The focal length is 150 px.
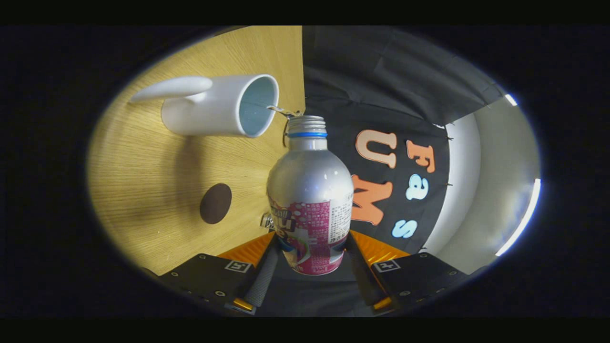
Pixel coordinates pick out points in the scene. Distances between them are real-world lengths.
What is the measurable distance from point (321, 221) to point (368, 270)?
49 mm

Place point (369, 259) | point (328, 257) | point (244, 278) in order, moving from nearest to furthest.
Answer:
point (244, 278)
point (369, 259)
point (328, 257)

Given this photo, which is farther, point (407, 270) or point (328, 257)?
point (328, 257)

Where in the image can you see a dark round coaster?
(215, 203)

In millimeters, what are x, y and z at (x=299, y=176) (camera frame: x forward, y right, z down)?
(92, -6, 2)

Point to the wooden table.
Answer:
[142, 181]

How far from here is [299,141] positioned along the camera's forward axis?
3.92 inches

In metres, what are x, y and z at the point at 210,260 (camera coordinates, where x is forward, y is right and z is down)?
(0.063, -0.061, 0.060)

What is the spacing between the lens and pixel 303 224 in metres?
0.096

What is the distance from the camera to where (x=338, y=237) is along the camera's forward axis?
0.108 m

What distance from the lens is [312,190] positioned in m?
0.091

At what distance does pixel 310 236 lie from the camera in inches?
3.92

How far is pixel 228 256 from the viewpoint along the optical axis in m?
0.079

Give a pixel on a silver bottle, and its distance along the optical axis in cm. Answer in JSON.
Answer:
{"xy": [310, 191], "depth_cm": 9.1}

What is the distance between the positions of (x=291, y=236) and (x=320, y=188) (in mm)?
48

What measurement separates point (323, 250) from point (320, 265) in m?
0.023

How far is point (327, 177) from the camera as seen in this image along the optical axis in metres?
0.094

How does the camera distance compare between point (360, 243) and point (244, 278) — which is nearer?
point (244, 278)

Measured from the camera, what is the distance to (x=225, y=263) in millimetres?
65

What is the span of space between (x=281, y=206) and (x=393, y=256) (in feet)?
0.288

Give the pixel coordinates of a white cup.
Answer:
(223,107)

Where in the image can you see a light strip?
(525, 222)
